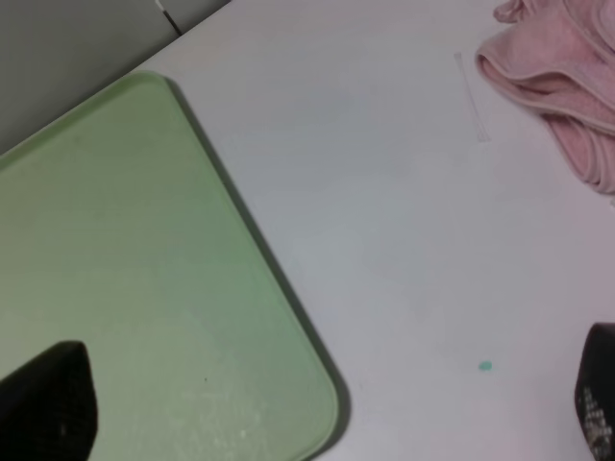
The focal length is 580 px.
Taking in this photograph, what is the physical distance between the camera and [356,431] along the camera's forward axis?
0.413 meters

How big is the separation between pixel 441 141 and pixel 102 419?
35.8 cm

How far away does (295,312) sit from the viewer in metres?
0.468

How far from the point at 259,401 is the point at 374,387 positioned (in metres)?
0.088

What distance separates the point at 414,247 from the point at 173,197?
239mm

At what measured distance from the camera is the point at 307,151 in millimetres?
534

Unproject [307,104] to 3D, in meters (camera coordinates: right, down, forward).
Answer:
(0.001, -0.115, 0.556)

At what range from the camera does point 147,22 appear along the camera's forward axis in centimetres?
61.2

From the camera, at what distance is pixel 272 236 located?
0.507m

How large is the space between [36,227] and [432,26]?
0.434 meters

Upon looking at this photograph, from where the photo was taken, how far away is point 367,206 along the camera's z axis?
490 mm

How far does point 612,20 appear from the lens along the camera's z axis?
43.9 centimetres

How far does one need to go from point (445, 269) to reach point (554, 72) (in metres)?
0.168

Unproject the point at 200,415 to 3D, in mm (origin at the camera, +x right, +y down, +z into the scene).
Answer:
(-82, 146, 452)

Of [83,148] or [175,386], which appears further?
[83,148]

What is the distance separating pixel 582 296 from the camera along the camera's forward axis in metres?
0.405

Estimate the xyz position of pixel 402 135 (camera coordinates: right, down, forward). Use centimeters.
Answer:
(8.3, -7.7, 50.6)

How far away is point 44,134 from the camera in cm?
64.3

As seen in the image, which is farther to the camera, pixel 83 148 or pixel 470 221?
pixel 83 148

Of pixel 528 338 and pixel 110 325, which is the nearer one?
pixel 528 338

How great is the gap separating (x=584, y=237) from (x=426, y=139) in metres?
0.147
